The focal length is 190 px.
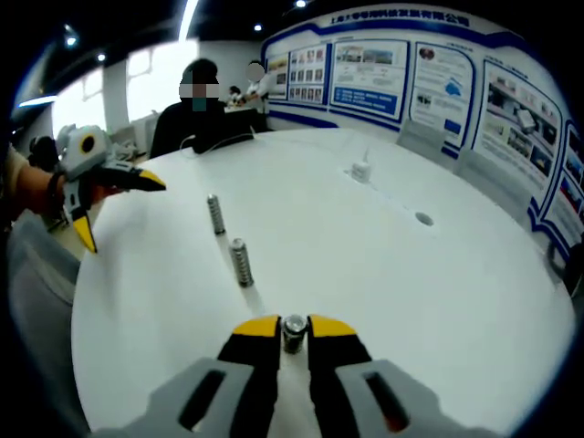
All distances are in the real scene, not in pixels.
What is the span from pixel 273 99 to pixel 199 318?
4.430 meters

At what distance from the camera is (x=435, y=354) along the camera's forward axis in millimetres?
119

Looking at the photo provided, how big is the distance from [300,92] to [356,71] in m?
1.268

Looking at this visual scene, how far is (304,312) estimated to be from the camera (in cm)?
16.6

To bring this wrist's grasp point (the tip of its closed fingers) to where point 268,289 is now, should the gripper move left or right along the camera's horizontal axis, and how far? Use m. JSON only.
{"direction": "left", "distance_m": 0.031}

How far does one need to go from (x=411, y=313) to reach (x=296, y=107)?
3.668 m

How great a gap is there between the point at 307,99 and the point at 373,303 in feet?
11.021

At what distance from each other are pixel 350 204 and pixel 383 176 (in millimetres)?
198

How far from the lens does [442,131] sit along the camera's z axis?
1178mm

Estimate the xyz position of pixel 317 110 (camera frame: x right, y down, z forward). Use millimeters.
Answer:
(353, -1844, 2661)

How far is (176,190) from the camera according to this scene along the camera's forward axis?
339mm

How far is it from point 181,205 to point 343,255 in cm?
27.8

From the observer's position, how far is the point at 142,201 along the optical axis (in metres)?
0.304

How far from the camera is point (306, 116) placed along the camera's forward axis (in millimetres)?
2930

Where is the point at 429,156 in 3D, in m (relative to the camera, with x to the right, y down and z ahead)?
(1.224, -0.634, 1.350)

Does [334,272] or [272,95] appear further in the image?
[272,95]

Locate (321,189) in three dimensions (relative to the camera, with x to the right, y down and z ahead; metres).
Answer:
(0.050, -0.069, 0.354)

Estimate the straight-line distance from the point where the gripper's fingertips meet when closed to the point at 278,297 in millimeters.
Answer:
58

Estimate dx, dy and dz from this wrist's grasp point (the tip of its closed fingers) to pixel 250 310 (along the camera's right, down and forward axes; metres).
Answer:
(-0.046, 0.018, 0.039)

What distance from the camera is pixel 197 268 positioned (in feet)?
0.646

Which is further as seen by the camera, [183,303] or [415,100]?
[415,100]

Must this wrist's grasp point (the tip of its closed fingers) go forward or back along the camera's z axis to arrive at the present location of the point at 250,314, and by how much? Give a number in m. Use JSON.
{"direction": "forward", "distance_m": 0.036}

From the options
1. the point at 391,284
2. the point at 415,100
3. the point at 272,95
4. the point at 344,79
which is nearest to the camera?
the point at 391,284

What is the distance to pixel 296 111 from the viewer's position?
10.143 feet

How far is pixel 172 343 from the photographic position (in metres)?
0.124

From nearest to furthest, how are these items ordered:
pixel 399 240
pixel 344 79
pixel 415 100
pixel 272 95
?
1. pixel 399 240
2. pixel 415 100
3. pixel 344 79
4. pixel 272 95

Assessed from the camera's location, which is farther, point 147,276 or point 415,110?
point 415,110
